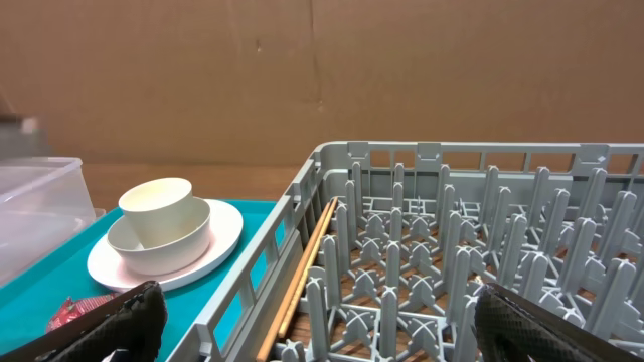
Q: Which way should the camera pan to push the red wrapper at (74, 307) out of the frame as quickly as possible: right or left?
A: Right
Q: Ignoring the half of the frame that the red wrapper at (74, 307) is in, which half remains to look at, right or left?
A: Right
Q: Would swinging the camera left bring the dish rack at (479, 207) closer to the middle of the image?
A: No
